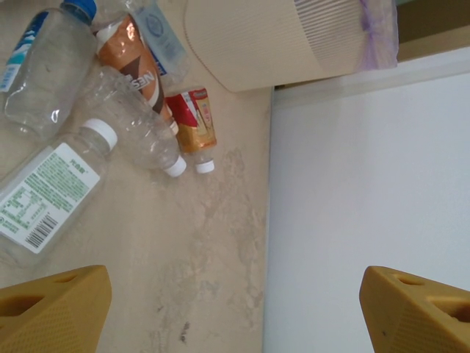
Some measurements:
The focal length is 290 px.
Seen from the wrist camera, the white-capped bottle located at (45, 193) is offset from the fingertips by 17.4 cm left.
Looking through the camera, the white-capped bottle located at (45, 193) is about 26.2 cm away.
